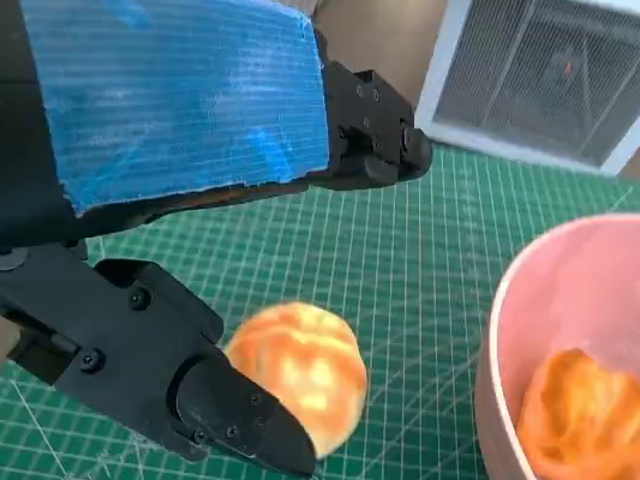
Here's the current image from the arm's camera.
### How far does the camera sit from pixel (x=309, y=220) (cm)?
33.3 centimetres.

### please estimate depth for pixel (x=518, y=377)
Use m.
0.236 metres.

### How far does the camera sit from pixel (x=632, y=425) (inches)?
7.6 inches.

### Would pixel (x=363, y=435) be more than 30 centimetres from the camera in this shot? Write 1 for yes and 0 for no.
0

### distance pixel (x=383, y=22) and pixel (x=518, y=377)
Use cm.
182.1 centimetres.

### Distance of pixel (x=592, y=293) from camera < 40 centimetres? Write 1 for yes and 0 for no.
1

